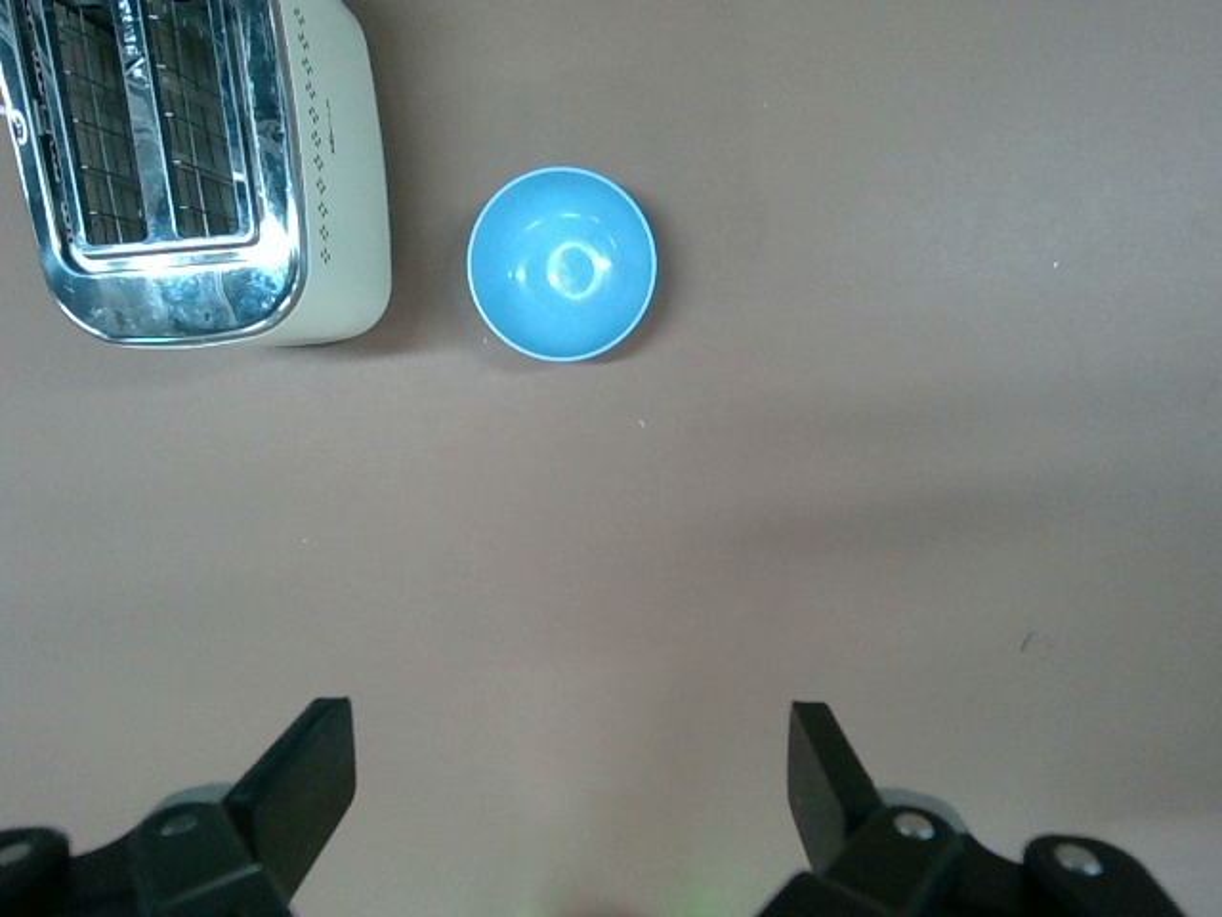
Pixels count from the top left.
the blue bowl at (562, 253) width (real) = 136 mm
the blue bowl at (562, 253) distance to camera = 557 mm
